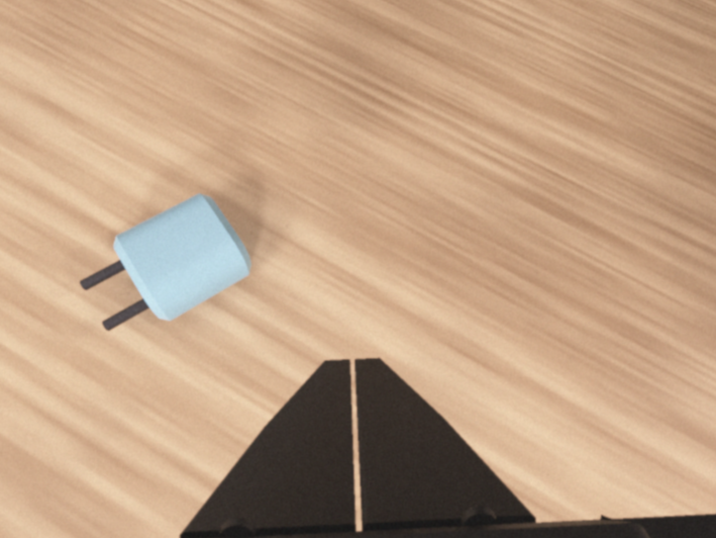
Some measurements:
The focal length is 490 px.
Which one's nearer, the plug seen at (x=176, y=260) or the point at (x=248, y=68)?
The plug seen at (x=176, y=260) is the nearer one.
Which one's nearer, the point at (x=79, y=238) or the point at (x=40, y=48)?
The point at (x=79, y=238) is the nearer one.
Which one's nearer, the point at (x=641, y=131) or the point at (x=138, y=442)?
The point at (x=138, y=442) is the nearer one.
